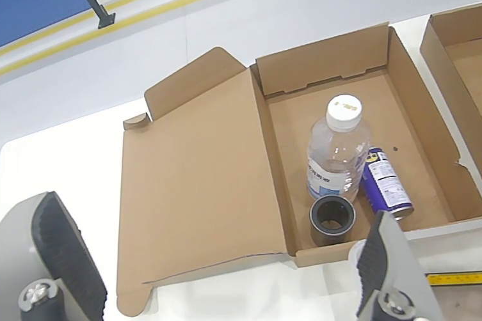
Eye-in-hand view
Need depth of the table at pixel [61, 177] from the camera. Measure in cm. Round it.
60cm

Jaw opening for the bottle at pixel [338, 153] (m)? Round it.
0.06m

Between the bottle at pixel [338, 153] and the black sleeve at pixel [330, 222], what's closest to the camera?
The bottle

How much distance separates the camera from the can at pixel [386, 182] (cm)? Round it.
37cm

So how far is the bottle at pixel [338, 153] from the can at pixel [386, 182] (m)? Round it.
0.12m

